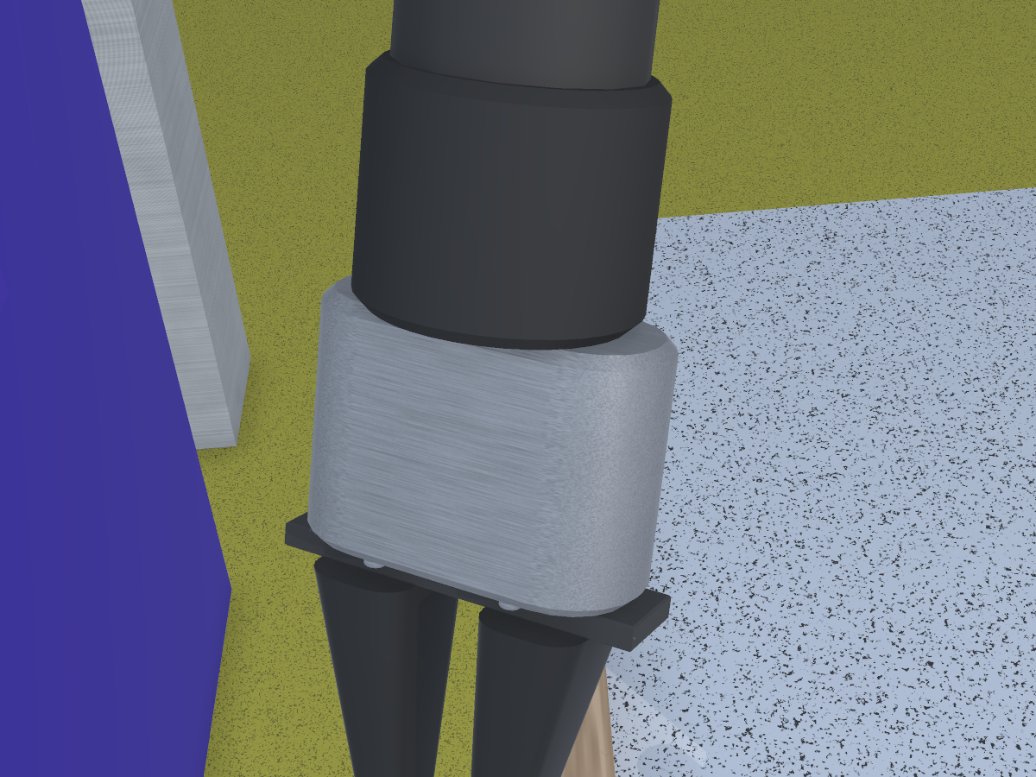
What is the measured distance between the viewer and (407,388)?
36.0cm

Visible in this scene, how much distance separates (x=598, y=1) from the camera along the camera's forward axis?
0.326 meters

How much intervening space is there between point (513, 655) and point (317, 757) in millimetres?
1338

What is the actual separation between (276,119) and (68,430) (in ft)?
4.763

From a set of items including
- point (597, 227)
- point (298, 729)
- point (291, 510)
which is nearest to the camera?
point (597, 227)

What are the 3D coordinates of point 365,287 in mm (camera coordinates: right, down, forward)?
(-31, -21, 351)

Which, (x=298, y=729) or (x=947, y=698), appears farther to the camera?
(x=298, y=729)

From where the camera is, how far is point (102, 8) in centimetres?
168.8

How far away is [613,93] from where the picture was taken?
331 millimetres

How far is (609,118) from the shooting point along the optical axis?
1.080ft

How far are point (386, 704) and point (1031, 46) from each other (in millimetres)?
2491

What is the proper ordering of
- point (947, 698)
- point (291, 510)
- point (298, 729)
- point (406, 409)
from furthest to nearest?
point (291, 510)
point (298, 729)
point (947, 698)
point (406, 409)

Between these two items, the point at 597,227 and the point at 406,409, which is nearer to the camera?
the point at 597,227

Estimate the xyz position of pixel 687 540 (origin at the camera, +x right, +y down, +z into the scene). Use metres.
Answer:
(0.071, 0.064, 0.723)

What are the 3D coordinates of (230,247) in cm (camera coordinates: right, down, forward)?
(-40.1, -19.7, 238.9)

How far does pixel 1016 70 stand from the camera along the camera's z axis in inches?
102.56

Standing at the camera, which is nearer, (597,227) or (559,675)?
(597,227)

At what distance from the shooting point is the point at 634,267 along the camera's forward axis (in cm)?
34.8

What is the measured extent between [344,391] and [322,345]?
0.012 metres

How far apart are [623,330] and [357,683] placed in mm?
105

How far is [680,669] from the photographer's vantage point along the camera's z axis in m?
0.666

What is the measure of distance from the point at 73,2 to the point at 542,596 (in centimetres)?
116.2

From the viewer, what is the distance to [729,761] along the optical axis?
629mm
